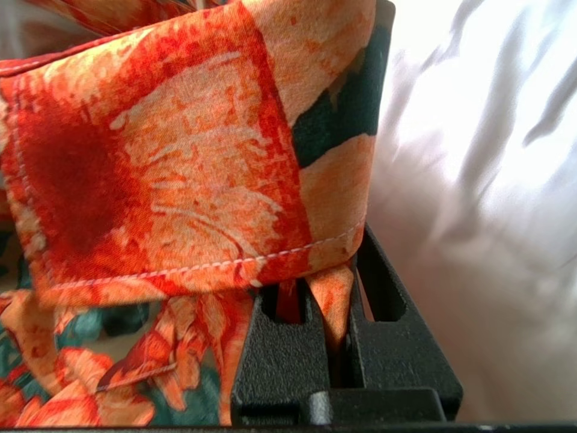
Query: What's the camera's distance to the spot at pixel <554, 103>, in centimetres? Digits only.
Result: 19.9
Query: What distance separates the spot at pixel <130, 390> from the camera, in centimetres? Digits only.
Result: 20.9
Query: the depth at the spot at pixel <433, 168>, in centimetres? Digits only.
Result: 20.9
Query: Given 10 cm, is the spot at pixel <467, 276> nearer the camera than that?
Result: nope
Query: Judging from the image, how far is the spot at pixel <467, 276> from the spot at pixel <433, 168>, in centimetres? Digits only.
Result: 6.0
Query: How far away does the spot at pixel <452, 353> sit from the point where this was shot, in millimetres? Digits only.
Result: 201
